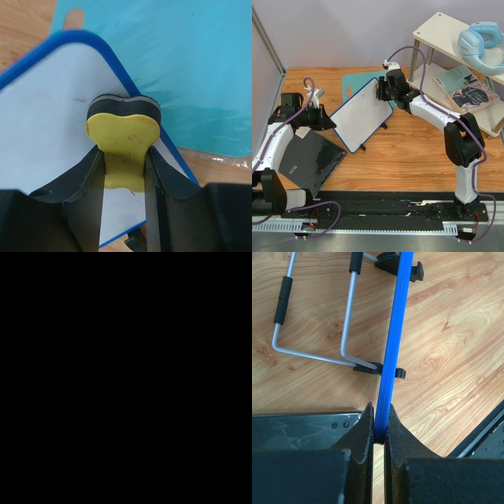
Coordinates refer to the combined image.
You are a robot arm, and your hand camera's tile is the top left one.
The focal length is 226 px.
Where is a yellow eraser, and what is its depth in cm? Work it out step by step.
Position in the image: (123, 128)
Endpoints: (88, 137), (151, 145)
Size in pixels = sqrt((151 - 88)^2 + (145 - 137)^2) = 64 px
Physical size ≈ 3.3 cm
Distance from the camera = focal length * physical size / size in pixels = 226 * 3.3 / 64 = 11.7 cm
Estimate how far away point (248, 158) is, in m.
0.245
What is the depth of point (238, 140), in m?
0.250
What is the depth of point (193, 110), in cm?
26.6
